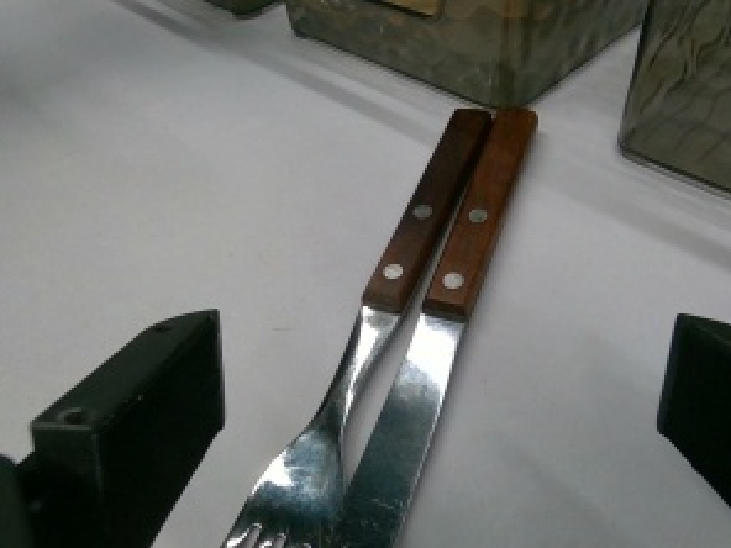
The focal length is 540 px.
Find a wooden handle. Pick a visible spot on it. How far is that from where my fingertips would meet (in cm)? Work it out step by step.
Where the fingertips would meet: pixel (429, 328), depth: about 11.2 cm
Wooden handle: pixel (458, 277), depth: about 15.3 cm
Ahead = object depth - fingertip depth = 15.3 - 11.2 = 4.1 cm
Right of the fingertips: about 1.1 cm
Down from the fingertips: about -1.2 cm
Total distance = sqrt(ahead^2 + right^2 + down^2) = sqrt(4.1^2 + 1.1^2 + (-1.2)^2) = 4.4 cm
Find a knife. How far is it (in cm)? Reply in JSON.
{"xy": [379, 497], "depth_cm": 12.3}
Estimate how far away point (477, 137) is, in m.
0.194
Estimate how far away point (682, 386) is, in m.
0.087
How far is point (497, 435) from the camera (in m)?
0.132
